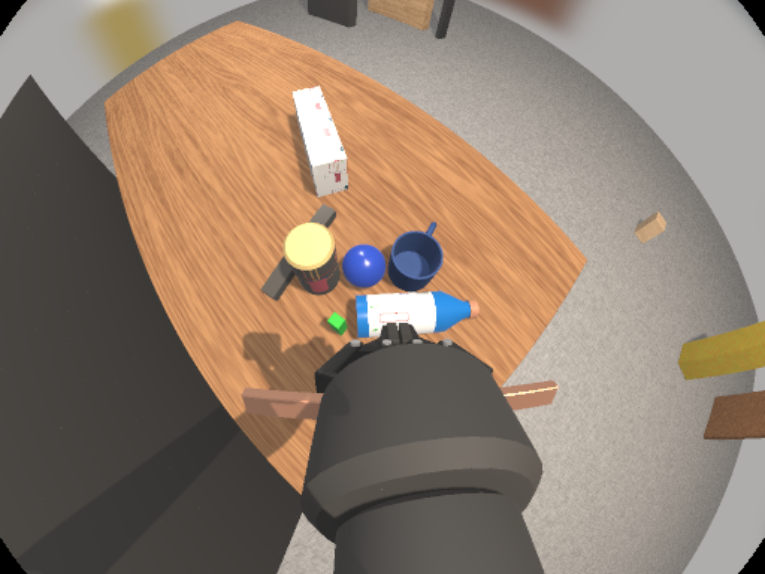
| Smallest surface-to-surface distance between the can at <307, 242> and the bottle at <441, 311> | 39 mm |
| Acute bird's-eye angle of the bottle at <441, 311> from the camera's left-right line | 4 deg |
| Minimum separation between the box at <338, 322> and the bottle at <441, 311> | 15 mm |
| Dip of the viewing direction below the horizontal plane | 72 deg |
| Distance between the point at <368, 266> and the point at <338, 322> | 90 mm |
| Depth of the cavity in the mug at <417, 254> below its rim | 66 mm |
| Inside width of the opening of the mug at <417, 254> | 70 mm |
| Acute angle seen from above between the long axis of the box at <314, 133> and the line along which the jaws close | 72 deg |
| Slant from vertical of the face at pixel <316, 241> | 90 deg |
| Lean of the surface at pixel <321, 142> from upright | 90 deg |
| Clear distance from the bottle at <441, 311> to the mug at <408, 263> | 10 mm |
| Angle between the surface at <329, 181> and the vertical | 0 deg |
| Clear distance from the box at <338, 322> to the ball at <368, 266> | 55 mm |
